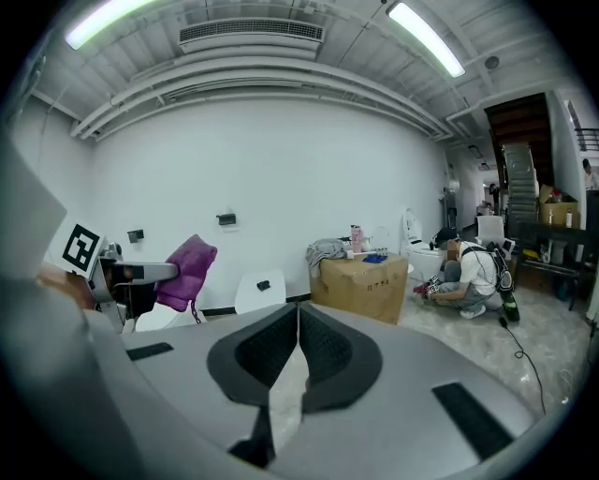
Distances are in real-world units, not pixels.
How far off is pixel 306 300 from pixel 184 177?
191.7 cm

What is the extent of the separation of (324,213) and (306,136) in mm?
909

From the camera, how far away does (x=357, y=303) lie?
2.675 feet

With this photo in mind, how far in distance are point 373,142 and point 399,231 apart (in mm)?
1349

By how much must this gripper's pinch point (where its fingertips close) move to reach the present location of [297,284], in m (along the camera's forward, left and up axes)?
(1.465, 0.036, -0.496)

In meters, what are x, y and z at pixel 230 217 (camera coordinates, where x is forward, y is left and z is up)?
(1.251, 0.666, 0.188)

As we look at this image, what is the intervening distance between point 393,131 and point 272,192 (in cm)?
219.1

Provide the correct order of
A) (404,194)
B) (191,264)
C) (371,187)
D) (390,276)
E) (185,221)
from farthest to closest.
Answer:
(404,194) > (371,187) > (185,221) > (390,276) > (191,264)

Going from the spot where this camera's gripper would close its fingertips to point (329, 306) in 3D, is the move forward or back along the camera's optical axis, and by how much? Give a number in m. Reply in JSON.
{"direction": "forward", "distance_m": 0.963}

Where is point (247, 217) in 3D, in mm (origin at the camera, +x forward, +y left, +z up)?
(1349, 532, 188)

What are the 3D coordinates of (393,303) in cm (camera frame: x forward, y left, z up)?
(90.7, -70.9, -50.9)

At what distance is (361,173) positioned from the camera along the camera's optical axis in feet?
5.302

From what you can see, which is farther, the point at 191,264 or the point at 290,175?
the point at 290,175

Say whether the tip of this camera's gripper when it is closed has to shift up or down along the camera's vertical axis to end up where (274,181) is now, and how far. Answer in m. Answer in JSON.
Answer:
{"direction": "up", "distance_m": 0.620}

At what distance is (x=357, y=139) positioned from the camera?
1.560 meters

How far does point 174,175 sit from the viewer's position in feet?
3.618

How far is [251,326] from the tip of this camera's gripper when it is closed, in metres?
0.040

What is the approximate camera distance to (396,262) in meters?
0.892

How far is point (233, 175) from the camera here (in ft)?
4.159

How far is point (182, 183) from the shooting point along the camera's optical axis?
1.137 m

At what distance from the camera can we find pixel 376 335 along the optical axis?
63mm

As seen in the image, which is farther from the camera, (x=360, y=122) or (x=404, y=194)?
(x=404, y=194)

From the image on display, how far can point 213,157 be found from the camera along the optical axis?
1.192 metres

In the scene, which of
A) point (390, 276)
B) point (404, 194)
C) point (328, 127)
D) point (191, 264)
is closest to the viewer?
point (191, 264)

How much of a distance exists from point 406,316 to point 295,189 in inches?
66.98

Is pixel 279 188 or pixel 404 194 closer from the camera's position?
pixel 279 188

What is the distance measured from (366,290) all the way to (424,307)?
993 millimetres
